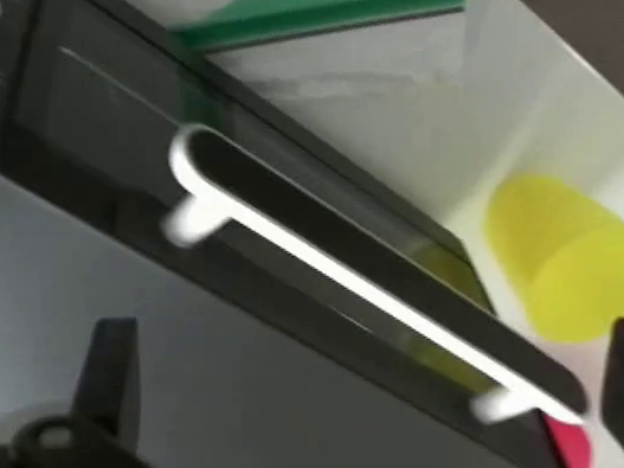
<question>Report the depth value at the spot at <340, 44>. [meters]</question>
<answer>The spot at <340, 44> has a depth from the camera of 0.462 m.</answer>
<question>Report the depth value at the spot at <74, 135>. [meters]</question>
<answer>The spot at <74, 135> has a depth from the camera of 0.283 m.</answer>
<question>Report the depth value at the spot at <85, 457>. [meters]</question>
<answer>The spot at <85, 457> has a depth from the camera of 0.108 m.</answer>
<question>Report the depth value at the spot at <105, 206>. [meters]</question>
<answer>The spot at <105, 206> has a depth from the camera of 0.269 m.</answer>
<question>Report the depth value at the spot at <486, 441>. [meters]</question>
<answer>The spot at <486, 441> has a depth from the camera of 0.359 m.</answer>
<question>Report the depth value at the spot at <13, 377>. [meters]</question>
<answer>The spot at <13, 377> has a depth from the camera of 0.276 m.</answer>
